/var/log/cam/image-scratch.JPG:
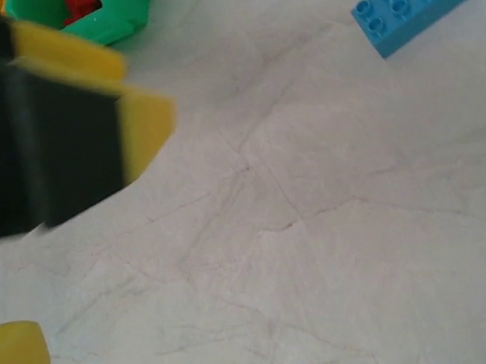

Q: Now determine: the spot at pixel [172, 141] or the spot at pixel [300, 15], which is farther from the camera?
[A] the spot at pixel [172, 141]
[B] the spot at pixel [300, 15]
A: A
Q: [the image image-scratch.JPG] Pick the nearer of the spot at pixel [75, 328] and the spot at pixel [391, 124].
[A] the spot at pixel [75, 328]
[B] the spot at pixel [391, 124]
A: B
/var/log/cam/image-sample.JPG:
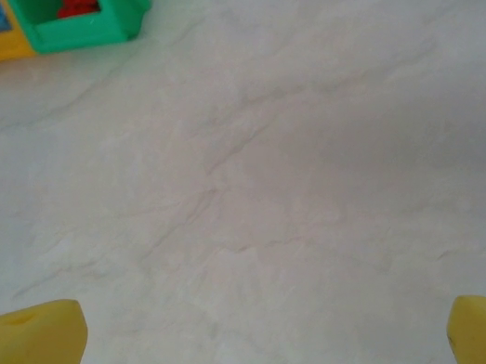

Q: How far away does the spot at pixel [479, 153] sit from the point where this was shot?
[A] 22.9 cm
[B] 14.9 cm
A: A
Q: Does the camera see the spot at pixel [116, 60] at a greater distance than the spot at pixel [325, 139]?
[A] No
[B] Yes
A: B
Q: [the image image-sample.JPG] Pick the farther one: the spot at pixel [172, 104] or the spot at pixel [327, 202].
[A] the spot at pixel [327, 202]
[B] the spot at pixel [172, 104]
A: B
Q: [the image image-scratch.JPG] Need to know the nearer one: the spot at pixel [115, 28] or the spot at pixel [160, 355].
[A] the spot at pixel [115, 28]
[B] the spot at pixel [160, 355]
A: B
